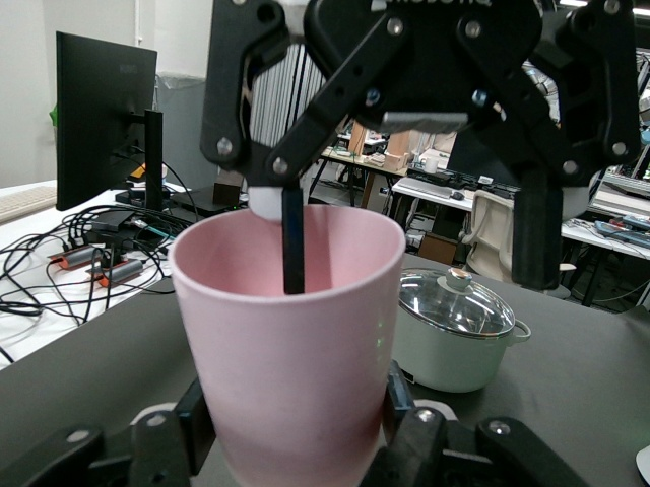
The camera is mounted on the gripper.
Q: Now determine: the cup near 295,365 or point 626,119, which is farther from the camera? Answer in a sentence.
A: In this photo, of the cup near 295,365 and point 626,119, the more distant one is point 626,119.
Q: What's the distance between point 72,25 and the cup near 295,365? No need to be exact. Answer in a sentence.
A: The distance separating point 72,25 and the cup near 295,365 is roughly 265cm.
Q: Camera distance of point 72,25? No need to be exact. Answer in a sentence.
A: Point 72,25 sits 205cm from the camera.
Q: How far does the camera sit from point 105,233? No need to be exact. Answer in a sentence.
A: Along the camera's viewing axis, point 105,233 is 92cm out.
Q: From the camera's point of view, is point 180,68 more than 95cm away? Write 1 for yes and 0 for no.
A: 1
